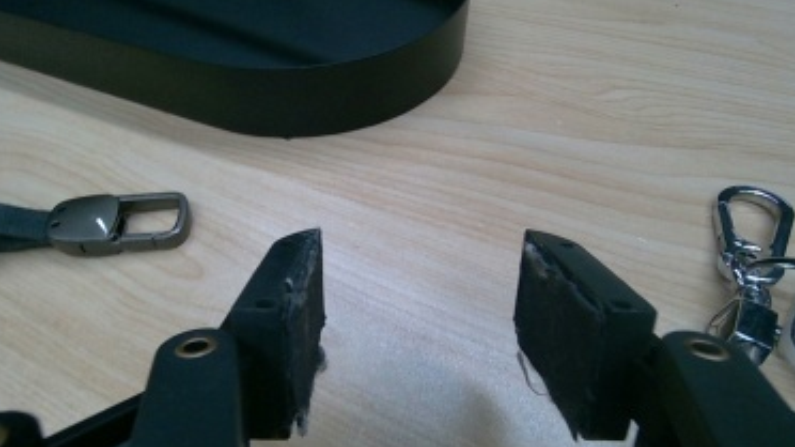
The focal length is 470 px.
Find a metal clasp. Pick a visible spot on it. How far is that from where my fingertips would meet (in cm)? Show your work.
Where the fingertips would meet: pixel (420, 277), depth ≈ 11.2 cm
Metal clasp: pixel (86, 221), depth ≈ 14.5 cm
Forward = object depth - fingertip depth = 14.5 - 11.2 = 3.3 cm
Right of the fingertips ≈ -10.2 cm
Down from the fingertips ≈ -1.5 cm
Straight-line distance = √(forward² + right² + down²) = √(3.3² + (-10.2)² + (-1.5)²) = 10.8 cm
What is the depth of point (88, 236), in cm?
14.2
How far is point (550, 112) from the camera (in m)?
0.192
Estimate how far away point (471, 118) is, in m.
0.190
